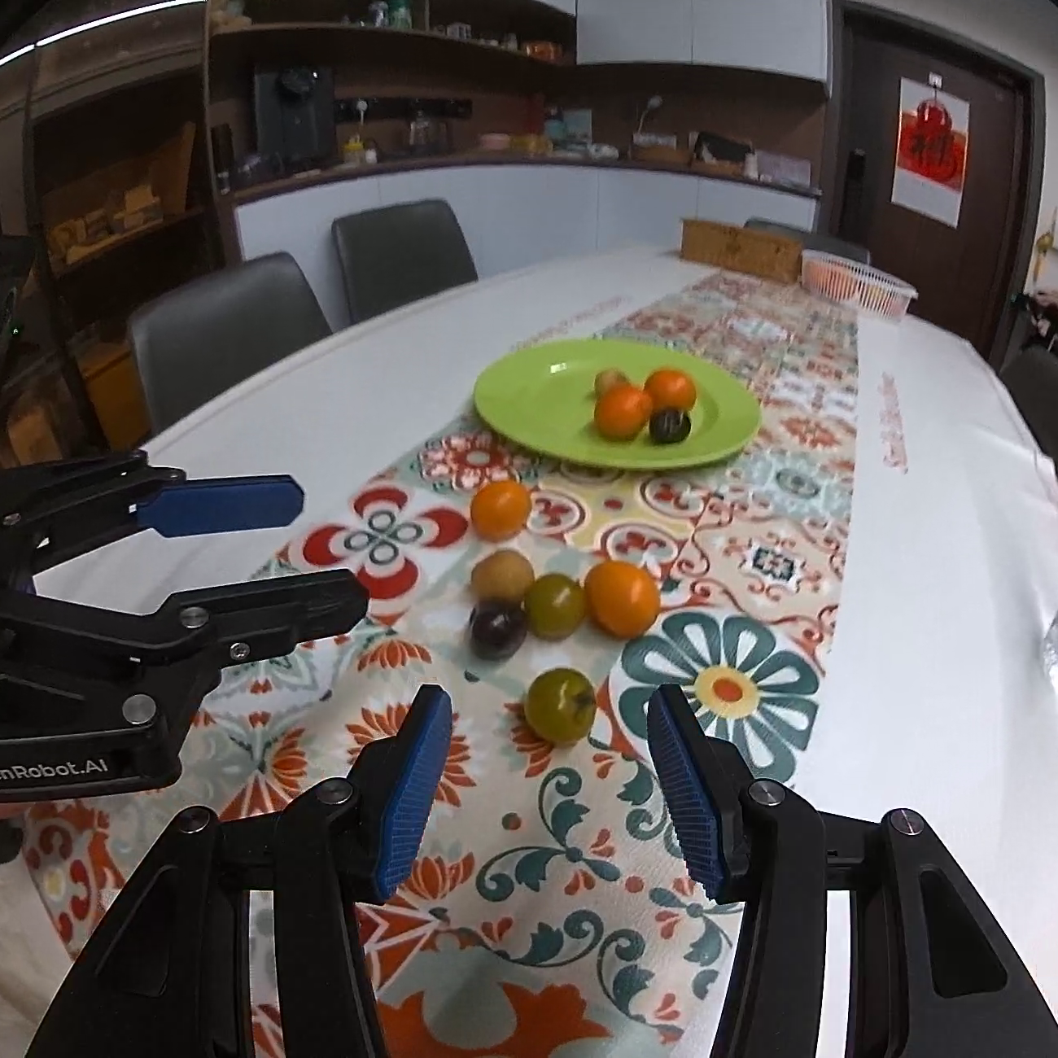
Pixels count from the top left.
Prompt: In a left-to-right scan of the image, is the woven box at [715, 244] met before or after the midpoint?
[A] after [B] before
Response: A

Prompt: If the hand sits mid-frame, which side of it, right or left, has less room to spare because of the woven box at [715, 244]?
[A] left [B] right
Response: B

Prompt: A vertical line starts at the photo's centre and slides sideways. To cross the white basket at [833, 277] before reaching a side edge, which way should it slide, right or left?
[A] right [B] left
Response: A

